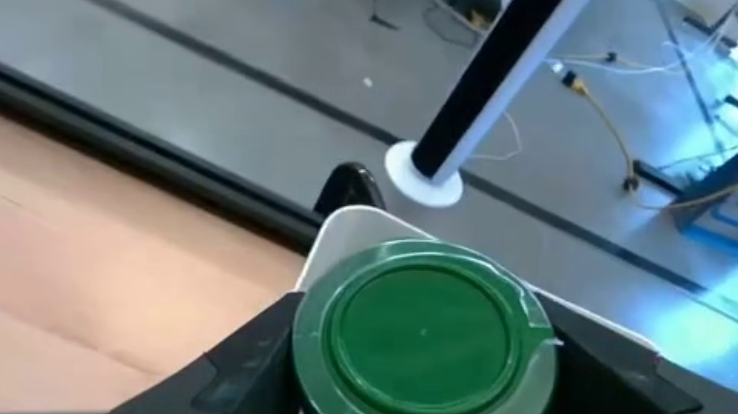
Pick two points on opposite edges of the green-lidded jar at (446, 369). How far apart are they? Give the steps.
True span: about 4.0 cm
Edge pixels: (302, 387), (554, 356)
Span in pixels = sqrt((554 - 302)^2 + (387 - 356)^2) = 254 px
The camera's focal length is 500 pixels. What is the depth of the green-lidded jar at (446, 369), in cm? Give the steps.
Depth = focal length * true span / span in pixels = 500 * 4.0 / 254 = 7.9 cm
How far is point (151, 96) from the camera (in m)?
1.508
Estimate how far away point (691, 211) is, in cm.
226.4
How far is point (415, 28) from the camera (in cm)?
238.2
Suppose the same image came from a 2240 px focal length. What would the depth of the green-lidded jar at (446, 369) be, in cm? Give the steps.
Depth = focal length * true span / span in pixels = 2240 * 4.0 / 254 = 35.3 cm
